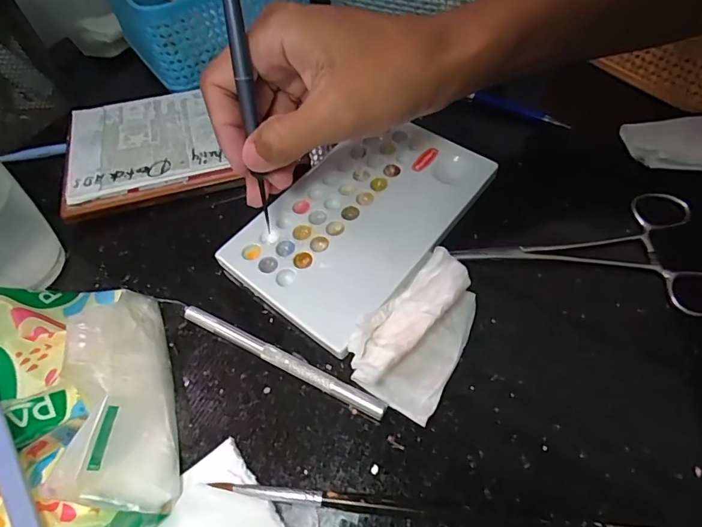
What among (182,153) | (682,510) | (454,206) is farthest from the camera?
(182,153)

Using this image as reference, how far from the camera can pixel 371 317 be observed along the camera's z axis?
8.73 inches

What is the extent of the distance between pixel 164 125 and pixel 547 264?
0.260 meters

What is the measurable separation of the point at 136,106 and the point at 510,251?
0.888 feet

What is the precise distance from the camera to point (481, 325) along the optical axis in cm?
23.0

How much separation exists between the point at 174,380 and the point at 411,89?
0.178 m

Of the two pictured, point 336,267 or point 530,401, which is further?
point 336,267

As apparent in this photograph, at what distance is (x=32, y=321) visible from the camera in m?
0.213

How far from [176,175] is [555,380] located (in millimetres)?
244

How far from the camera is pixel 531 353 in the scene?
0.222 metres

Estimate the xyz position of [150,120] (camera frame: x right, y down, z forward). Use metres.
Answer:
(-0.138, -0.098, 0.305)

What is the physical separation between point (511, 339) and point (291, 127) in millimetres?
148

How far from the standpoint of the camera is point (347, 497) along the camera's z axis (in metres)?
0.187

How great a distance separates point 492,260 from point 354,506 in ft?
0.466

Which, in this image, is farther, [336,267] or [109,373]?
[336,267]

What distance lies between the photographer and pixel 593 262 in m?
0.243

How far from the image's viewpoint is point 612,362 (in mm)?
217

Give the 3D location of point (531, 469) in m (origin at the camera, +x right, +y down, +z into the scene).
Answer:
(0.078, 0.089, 0.193)

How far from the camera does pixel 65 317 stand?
23.1 centimetres

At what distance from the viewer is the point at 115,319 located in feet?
0.671

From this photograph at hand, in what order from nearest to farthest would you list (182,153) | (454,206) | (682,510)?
1. (682,510)
2. (454,206)
3. (182,153)

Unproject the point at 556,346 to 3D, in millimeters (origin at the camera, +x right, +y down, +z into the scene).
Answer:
(103, 42, 223)

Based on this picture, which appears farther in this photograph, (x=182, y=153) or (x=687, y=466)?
(x=182, y=153)
